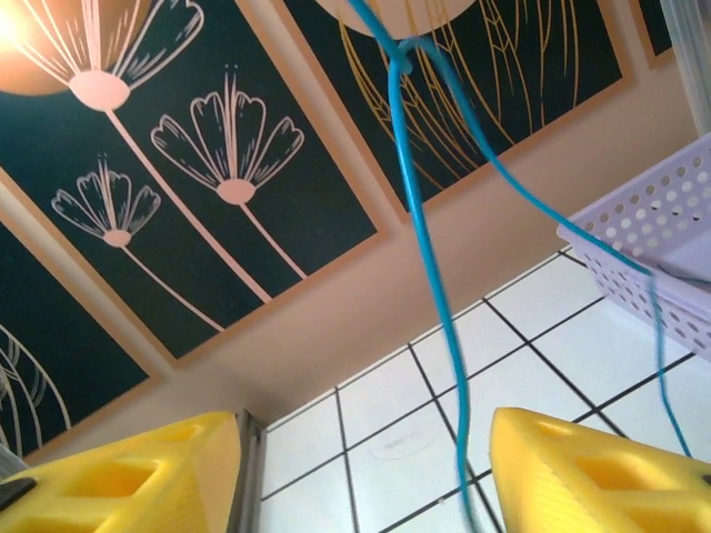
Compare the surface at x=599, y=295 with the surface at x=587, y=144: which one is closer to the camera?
The surface at x=599, y=295
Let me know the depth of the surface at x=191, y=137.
484 millimeters
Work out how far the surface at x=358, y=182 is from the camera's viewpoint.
525 millimeters
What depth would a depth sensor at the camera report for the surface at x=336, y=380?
595 millimeters
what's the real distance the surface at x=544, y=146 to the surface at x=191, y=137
418 millimeters
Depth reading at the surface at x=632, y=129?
544 millimeters
